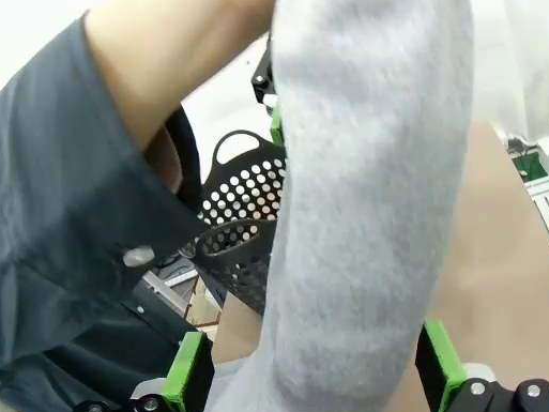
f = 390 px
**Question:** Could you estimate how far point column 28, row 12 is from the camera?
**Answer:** 62.1 inches

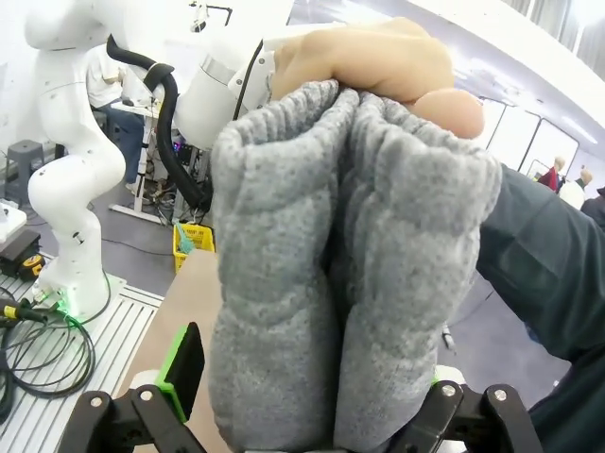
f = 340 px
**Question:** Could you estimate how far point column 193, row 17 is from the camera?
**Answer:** 82.7 inches

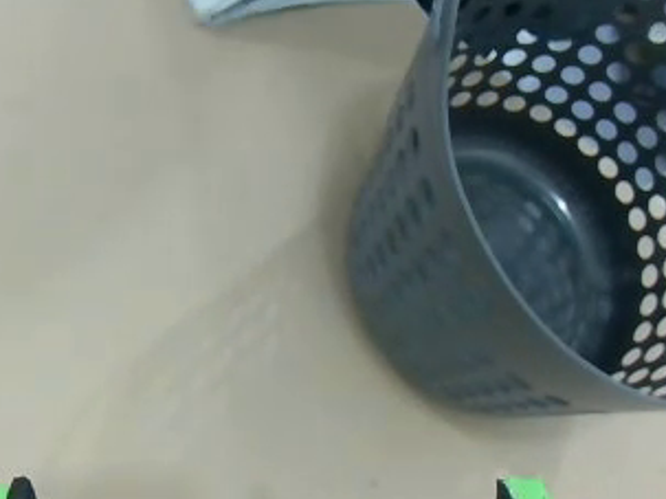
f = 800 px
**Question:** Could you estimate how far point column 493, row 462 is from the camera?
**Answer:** 18.6 inches

